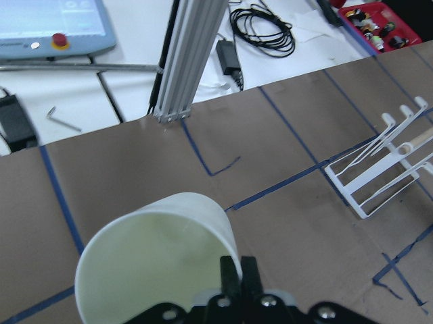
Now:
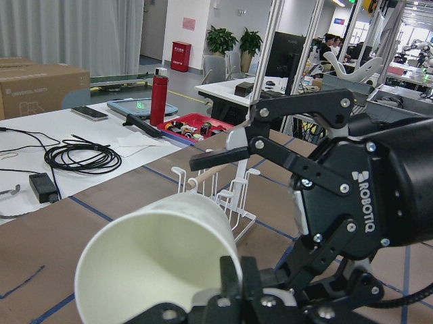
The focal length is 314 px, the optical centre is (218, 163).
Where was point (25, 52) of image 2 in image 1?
out of view
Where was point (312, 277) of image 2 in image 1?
moved
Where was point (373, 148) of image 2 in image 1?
out of view
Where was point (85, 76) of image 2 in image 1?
out of view
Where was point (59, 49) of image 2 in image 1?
out of view
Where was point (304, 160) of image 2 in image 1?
moved
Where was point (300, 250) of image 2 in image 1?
moved
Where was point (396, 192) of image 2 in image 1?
moved
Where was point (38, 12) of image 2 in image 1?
out of view
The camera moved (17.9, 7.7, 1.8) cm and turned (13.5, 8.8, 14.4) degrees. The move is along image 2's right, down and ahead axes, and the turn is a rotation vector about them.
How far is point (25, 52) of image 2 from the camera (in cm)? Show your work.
In image 1: out of view, so can't triangulate
Depth ≈ 326.7 cm
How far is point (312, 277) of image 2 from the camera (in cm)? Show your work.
In image 1: it moved, so can't triangulate
Depth ≈ 20.0 cm
